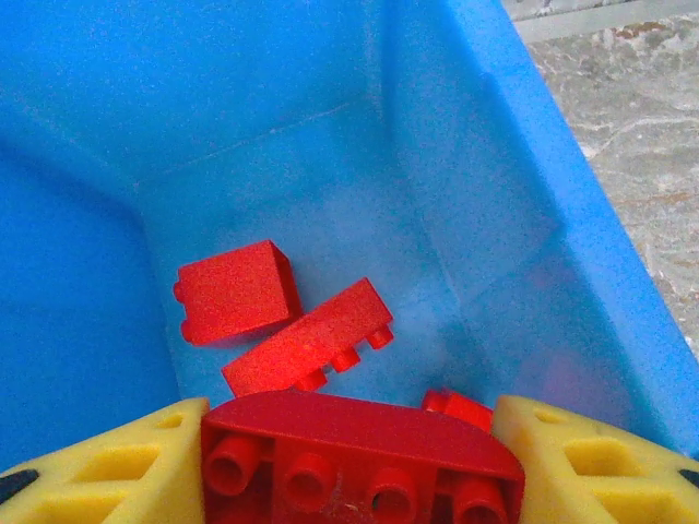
Depth of the spot at x=92, y=187 from the viewer? Answer: 17.5 centimetres
Give the depth of the spot at x=438, y=144 relative to the camera. Answer: 13.7 centimetres
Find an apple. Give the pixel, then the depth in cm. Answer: not in this picture
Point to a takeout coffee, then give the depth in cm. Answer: not in this picture
camera to the long red studded plastic brick at x=360, y=437 distance pls Answer: 7.1 centimetres
